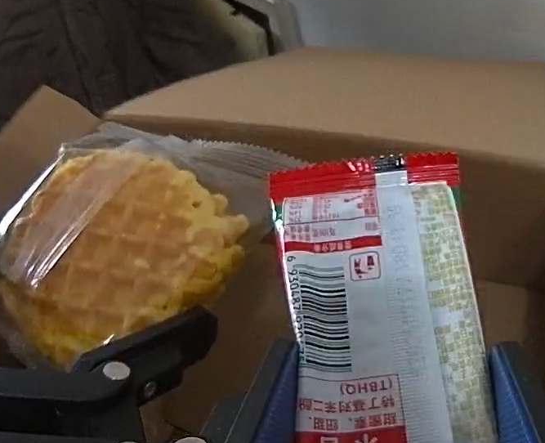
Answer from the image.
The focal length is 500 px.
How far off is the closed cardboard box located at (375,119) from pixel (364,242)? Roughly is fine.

Best guess: 9 cm.

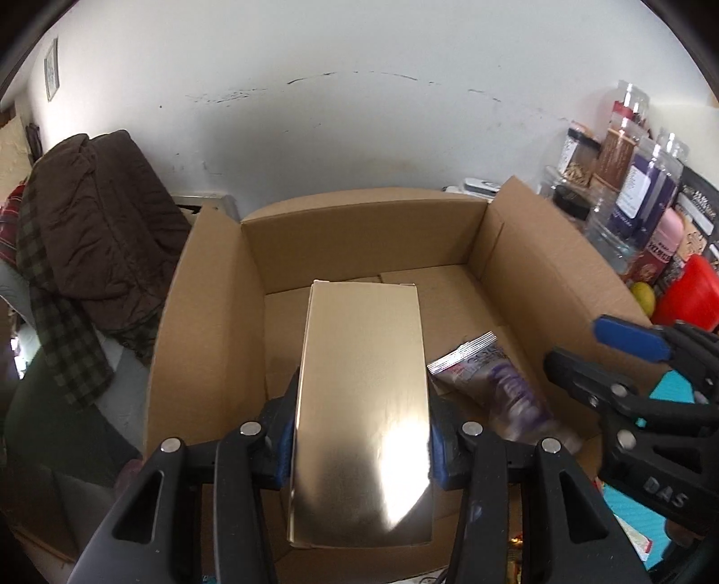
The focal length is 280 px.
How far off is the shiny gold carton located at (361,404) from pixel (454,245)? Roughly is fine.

Best guess: 23 cm.

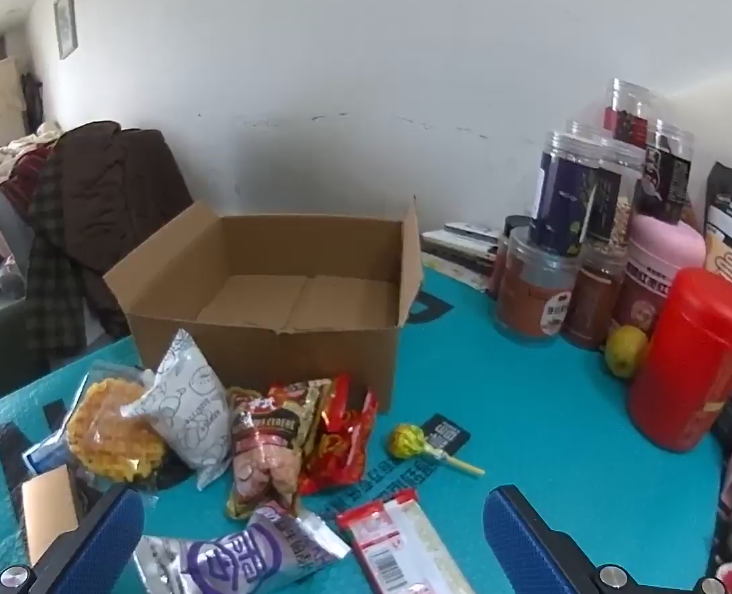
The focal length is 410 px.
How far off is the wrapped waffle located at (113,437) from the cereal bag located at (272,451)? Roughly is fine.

Best guess: 13 cm.

